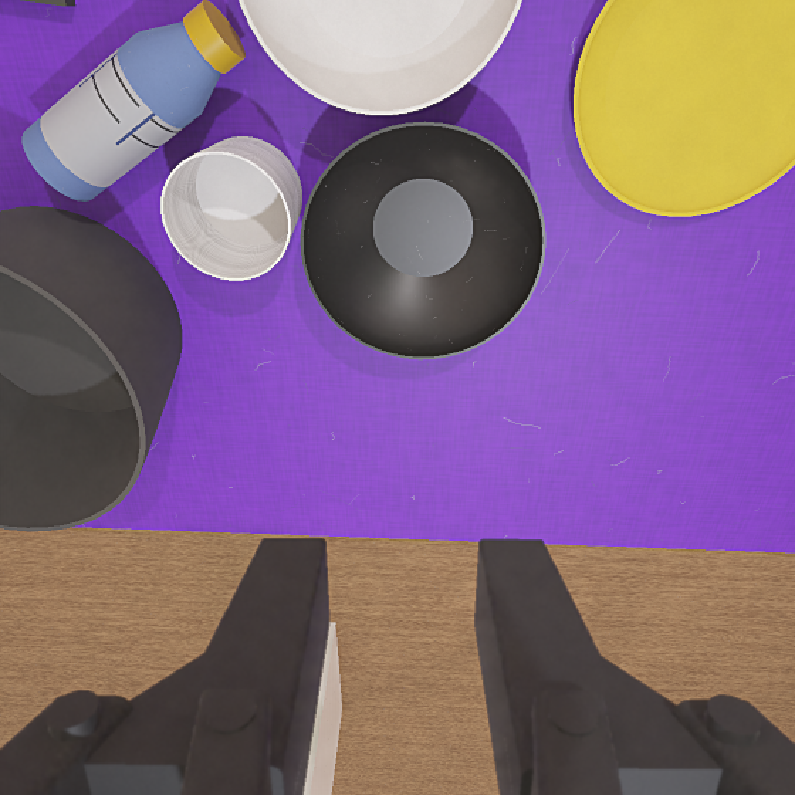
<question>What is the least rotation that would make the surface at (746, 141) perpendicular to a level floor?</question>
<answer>90°</answer>
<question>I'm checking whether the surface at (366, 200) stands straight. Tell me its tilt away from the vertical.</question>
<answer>53°</answer>
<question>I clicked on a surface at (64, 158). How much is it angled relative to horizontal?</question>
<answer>3°</answer>
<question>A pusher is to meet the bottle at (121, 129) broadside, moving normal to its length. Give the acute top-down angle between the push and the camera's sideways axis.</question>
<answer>53°</answer>
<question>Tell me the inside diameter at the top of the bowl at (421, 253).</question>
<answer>13 centimeters</answer>
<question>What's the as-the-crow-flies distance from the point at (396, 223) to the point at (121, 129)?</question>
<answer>16 centimeters</answer>
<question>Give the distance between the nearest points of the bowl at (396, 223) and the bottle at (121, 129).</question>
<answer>7 centimeters</answer>
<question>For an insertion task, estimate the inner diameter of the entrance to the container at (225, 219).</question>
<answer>7 centimeters</answer>
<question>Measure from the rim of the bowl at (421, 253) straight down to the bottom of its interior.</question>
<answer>4 centimeters</answer>
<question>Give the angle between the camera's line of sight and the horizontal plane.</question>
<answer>57°</answer>
